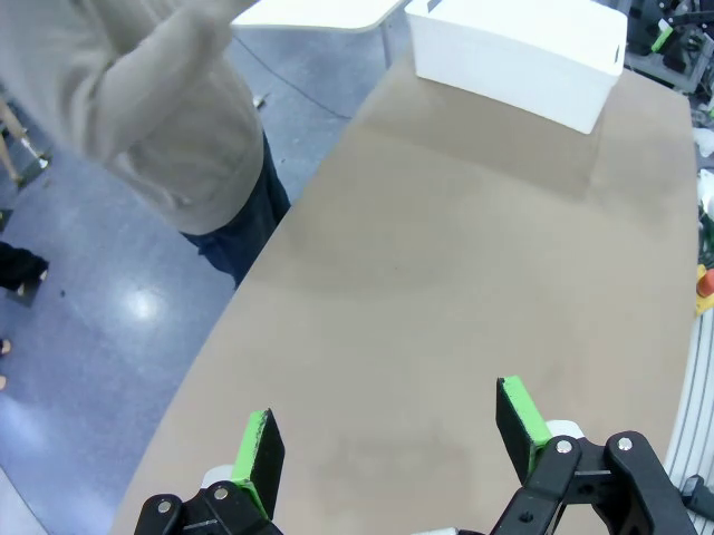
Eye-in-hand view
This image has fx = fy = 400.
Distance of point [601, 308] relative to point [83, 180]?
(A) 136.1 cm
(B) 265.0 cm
B
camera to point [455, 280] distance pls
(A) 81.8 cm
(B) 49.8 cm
B
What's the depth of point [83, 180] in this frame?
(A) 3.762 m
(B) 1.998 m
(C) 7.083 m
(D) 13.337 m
B
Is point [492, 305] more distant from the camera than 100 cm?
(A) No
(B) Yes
A
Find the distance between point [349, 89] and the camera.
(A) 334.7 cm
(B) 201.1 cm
B
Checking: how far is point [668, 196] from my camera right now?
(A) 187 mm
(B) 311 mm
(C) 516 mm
C
